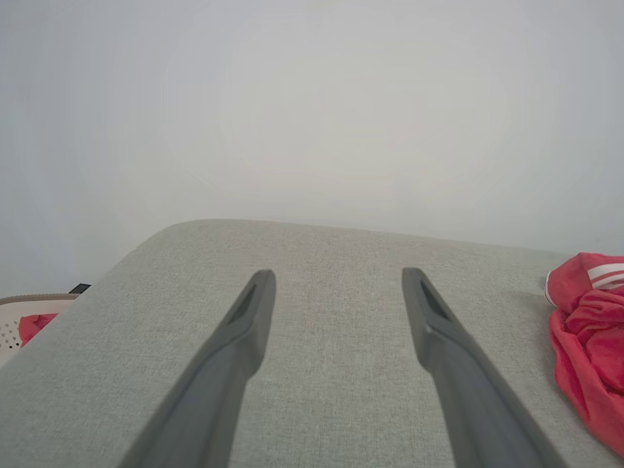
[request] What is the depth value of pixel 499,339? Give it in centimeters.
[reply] approx. 28.4 cm
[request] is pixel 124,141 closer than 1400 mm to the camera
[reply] yep
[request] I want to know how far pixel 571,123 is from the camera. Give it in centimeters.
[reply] approx. 53.7 cm
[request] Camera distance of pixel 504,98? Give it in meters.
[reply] approx. 0.527 m
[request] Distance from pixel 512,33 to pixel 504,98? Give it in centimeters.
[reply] approx. 10.3 cm
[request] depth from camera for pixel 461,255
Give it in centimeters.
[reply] approx. 41.1 cm
